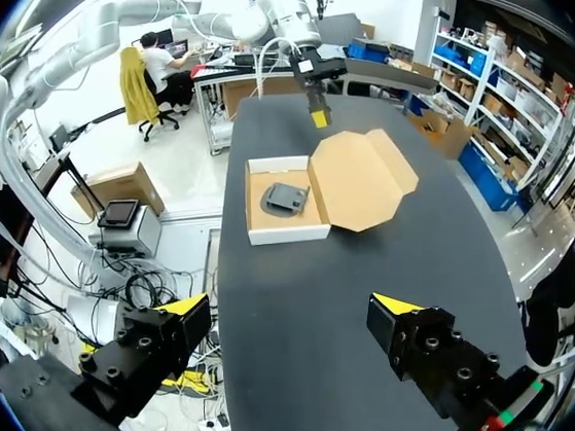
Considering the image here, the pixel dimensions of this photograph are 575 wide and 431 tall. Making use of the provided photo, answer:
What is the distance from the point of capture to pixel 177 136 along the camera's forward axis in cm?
201.7

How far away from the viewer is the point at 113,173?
3.364 ft

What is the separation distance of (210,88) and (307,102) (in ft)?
6.889

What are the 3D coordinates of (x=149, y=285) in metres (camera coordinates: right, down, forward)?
(-0.701, 0.346, 0.896)

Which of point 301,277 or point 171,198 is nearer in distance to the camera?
point 301,277

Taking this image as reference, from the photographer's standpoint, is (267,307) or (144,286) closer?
(267,307)

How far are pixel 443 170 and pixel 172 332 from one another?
2.520 ft

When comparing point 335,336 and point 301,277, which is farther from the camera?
point 301,277

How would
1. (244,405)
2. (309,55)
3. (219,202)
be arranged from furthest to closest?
(219,202)
(309,55)
(244,405)

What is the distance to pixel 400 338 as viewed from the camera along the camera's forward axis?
67 millimetres

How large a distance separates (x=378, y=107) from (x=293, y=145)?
0.525 m

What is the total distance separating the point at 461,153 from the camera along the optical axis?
6.175 ft

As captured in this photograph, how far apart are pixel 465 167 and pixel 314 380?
2.724m

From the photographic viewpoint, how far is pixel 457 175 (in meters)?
1.785

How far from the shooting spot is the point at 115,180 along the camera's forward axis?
3.290 ft

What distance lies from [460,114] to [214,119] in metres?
3.114

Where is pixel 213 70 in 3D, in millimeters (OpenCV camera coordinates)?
(-541, -1060, 1256)

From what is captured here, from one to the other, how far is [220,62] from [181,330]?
1.864 metres

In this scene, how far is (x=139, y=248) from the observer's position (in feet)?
3.162

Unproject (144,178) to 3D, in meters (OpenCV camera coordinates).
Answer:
(-0.892, -0.239, 1.129)

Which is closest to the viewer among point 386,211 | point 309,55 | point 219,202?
point 386,211

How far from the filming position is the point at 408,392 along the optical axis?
21.8 cm

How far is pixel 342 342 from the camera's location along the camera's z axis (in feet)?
0.932
